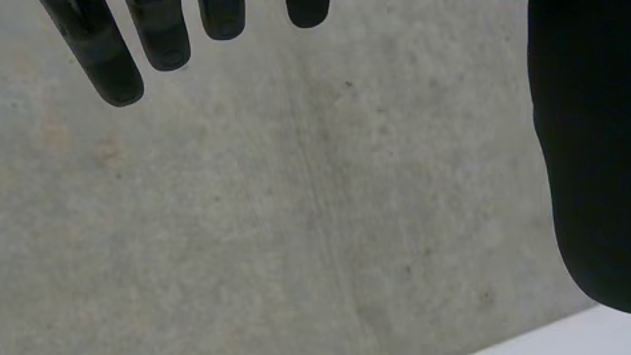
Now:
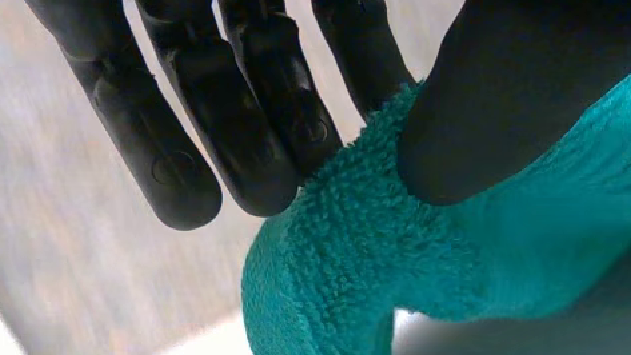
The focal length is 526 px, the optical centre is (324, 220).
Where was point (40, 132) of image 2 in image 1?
out of view
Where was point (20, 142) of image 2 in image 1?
out of view
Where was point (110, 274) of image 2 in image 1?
out of view
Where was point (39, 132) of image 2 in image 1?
out of view
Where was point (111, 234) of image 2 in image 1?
out of view
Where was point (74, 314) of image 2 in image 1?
out of view
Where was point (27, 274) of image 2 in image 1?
out of view
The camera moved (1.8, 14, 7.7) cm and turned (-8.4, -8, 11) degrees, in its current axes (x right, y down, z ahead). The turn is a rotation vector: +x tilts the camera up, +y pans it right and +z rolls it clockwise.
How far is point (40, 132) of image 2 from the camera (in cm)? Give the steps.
Same point in image 1: out of view, so can't triangulate
Depth ≈ 58.6 cm
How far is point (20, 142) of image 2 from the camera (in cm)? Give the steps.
Same point in image 1: out of view, so can't triangulate
Depth ≈ 58.4 cm
